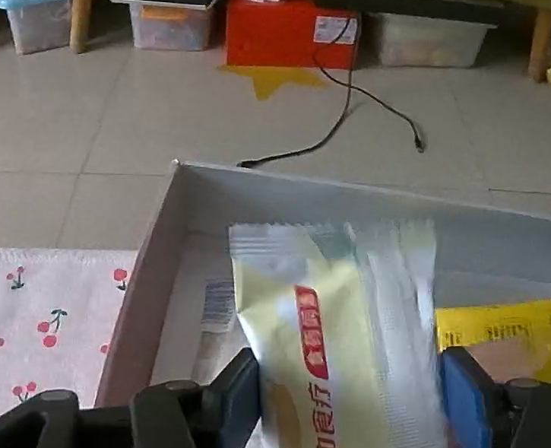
1. Length of the straight line joining the point at (368, 286) and the point at (119, 158) (cm)?
Roughly 70.2cm
2. How far is it from the point at (202, 300) over to the point at (65, 341) (cm)?
Roughly 6.3cm
3. Tell me if the point at (231, 147) is beyond 170cm from the camera.
No
4. Out of the point at (452, 325) and the point at (159, 65), which one is the farther away?
The point at (159, 65)
5. I'd like the distance from the camera to the point at (368, 286). [cm]
Roughly 15.0cm
6. Not the pixel distance, the real one: how far is the point at (159, 65) from the point at (231, 147) (cm)?
Roughly 25.2cm
7. What's the camera depth reading for the point at (119, 158) (cm)?
Roughly 79.6cm
